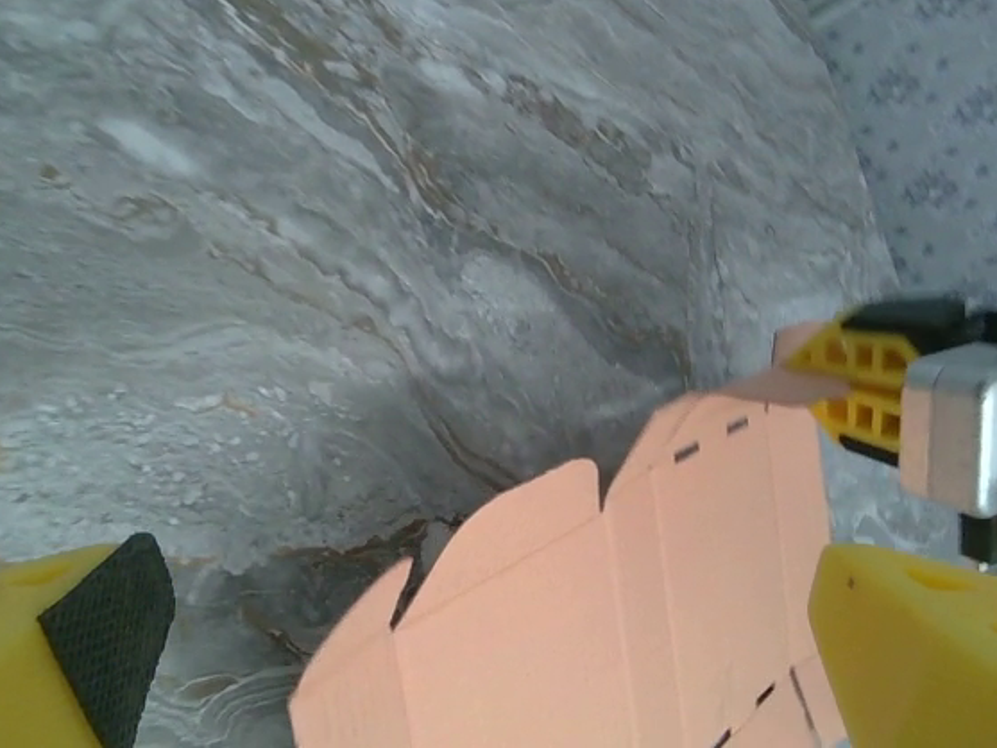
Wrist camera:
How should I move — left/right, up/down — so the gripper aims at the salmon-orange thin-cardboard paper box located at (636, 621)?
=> Right 6.5 centimeters, down 16.7 centimeters.
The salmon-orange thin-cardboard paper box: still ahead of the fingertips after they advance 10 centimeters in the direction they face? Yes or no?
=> Yes.
